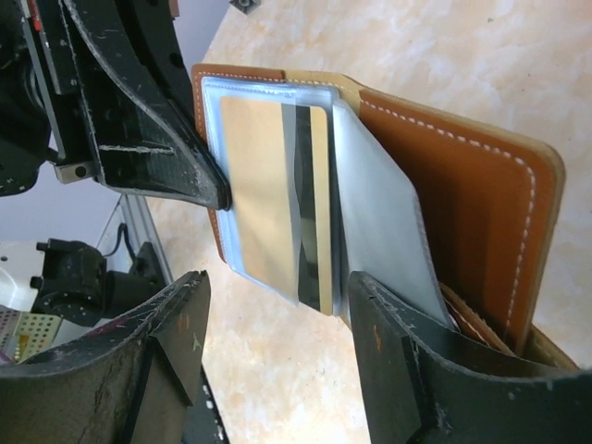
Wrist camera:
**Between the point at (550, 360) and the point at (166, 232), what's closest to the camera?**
the point at (550, 360)

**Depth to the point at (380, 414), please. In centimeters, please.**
about 10.1 centimeters

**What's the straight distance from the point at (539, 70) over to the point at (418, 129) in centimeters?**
about 18.5 centimeters

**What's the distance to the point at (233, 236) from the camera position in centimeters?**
about 19.3 centimeters

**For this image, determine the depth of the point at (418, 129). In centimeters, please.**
about 10.7 centimeters

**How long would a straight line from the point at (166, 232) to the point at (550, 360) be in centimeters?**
about 54.2 centimeters

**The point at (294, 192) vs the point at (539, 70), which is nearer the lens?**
the point at (294, 192)

